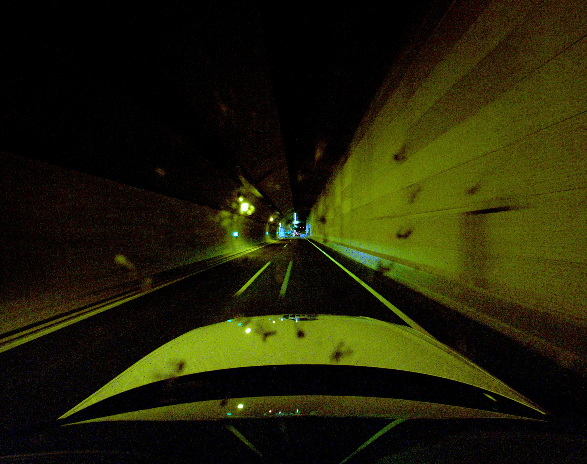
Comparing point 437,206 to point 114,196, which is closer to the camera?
point 437,206

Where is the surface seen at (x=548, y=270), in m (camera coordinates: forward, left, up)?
(3.34, -3.82, -0.60)

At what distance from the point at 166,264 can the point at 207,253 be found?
13.1 ft

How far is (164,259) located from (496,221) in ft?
34.4

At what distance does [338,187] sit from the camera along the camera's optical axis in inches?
841

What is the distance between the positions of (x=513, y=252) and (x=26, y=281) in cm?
924

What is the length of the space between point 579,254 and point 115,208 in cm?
1007

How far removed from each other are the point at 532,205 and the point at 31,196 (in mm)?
9421

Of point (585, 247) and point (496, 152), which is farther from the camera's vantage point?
point (496, 152)

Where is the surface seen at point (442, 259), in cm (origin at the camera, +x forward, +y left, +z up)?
(584, -385, -76)

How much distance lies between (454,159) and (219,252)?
13395mm

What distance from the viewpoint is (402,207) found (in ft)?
26.5

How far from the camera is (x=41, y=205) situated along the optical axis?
187 inches

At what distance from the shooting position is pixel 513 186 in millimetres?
3903

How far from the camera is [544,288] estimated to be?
3.39m

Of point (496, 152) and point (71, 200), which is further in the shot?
point (71, 200)

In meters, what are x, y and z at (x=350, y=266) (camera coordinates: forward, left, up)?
(9.60, -2.30, -1.55)

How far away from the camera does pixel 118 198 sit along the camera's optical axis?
6679 millimetres

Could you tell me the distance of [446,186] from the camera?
224 inches

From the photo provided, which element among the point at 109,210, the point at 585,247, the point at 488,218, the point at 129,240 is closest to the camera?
the point at 585,247

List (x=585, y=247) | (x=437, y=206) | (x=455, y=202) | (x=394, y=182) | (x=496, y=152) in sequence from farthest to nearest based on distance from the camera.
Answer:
(x=394, y=182)
(x=437, y=206)
(x=455, y=202)
(x=496, y=152)
(x=585, y=247)

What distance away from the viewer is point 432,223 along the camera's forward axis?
627cm

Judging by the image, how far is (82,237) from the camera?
568cm
